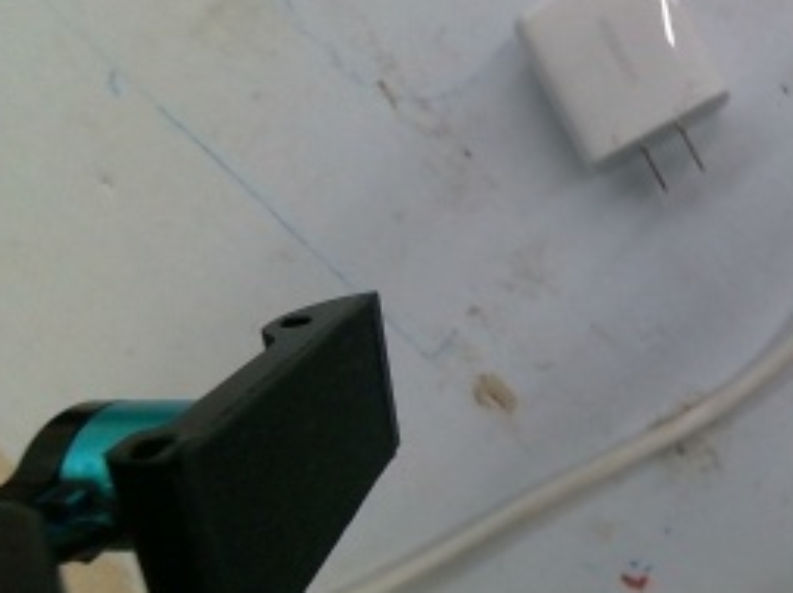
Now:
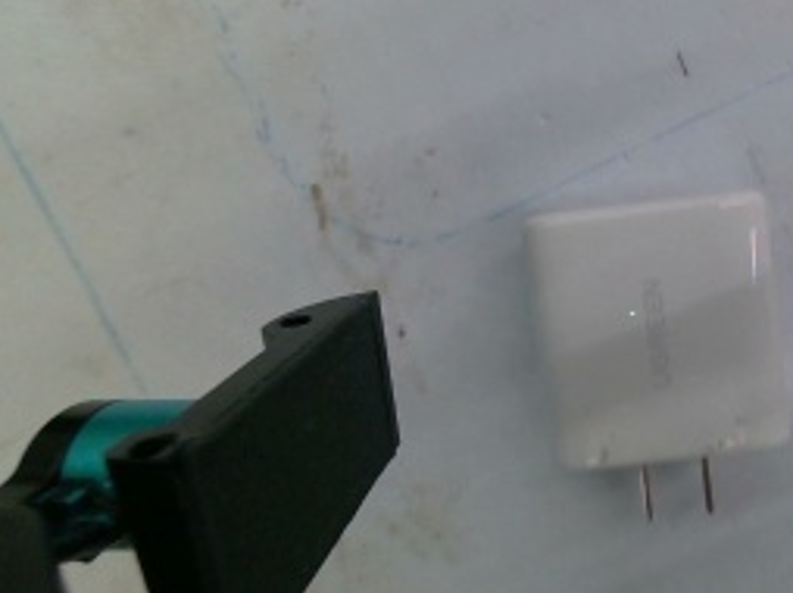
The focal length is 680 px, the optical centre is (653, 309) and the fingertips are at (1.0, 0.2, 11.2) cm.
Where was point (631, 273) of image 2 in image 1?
[588, 19]
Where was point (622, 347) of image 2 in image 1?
[600, 68]
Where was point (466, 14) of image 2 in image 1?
out of view
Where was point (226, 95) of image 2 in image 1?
[305, 47]
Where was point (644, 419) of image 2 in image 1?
[630, 107]
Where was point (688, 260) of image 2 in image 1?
out of view
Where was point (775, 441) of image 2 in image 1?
[719, 89]
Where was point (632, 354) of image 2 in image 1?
[607, 69]
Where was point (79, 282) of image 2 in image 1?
[259, 204]
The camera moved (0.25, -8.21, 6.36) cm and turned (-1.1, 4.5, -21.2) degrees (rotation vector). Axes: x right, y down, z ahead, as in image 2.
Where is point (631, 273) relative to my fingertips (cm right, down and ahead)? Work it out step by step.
Match in image 1: (588, 19)
Lens distortion: small
With the camera's turn undone = (588, 19) rotated by (1.1, -4.5, 21.2) degrees = (648, -11)
Shift in y = -11 - 273 = -284 px
Pixels from centre = -11 - 309 = -320 px
Depth = (focal length * move down - pixels from centre * move ahead) / shift = (680 * (-8.21) - (-320) * 6.36) / (-284) = (-5582.8 - (-2035.2)) / (-284) = -3547.6 / (-284) = 12.5 cm
Right of the camera = (x - centre x) * depth / focal length = (631 - 653) * 12.5 / 680 = -0.4 cm
Down from the camera = (y - centre y) * depth / focal length = (273 - 309) * 12.5 / 680 = -0.7 cm
From the fingertips = (right, down, depth) - fingertips = (-0.4, -0.7, 12.5) - (1.0, 0.2, 11.2) = (-1.4, -0.9, 1.3) cm
Between the fingers? no
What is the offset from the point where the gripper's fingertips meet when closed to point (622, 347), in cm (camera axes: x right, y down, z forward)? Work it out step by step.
Match in image 1: (600, 68)
Lens distortion: small
With the camera's turn undone = (600, 68) rotated by (1.1, -4.5, 21.2) degrees = (641, 40)
Shift in y = 40 - 347 = -307 px
Pixels from centre = 40 - 309 = -269 px
Depth = (focal length * move down - pixels from centre * move ahead) / shift = (680 * (-8.21) - (-269) * 6.36) / (-307) = (-5582.8 - (-1710.84)) / (-307) = -3871.96 / (-307) = 12.6 cm
Right of the camera = (x - centre x) * depth / focal length = (622 - 653) * 12.6 / 680 = -0.6 cm
Down from the camera = (y - centre y) * depth / focal length = (347 - 309) * 12.6 / 680 = 0.7 cm
From the fingertips = (right, down, depth) - fingertips = (-0.6, 0.7, 12.6) - (1.0, 0.2, 11.2) = (-1.6, 0.5, 1.4) cm
Between the fingers? maybe
